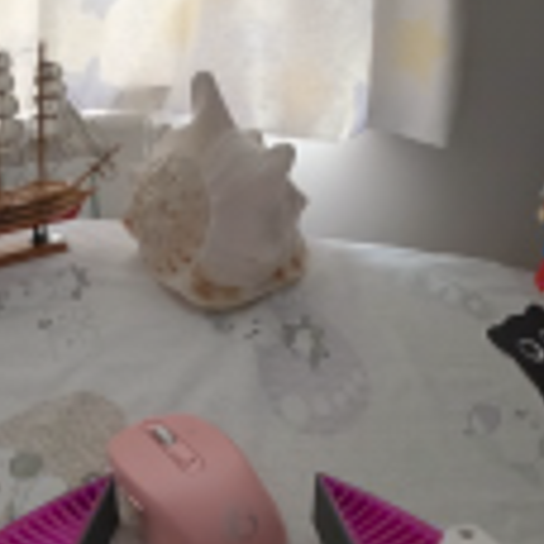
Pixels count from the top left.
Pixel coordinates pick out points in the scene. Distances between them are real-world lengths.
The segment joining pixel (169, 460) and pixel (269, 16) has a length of 58cm.
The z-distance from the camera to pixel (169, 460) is 17cm.
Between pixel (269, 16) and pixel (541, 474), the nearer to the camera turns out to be pixel (541, 474).
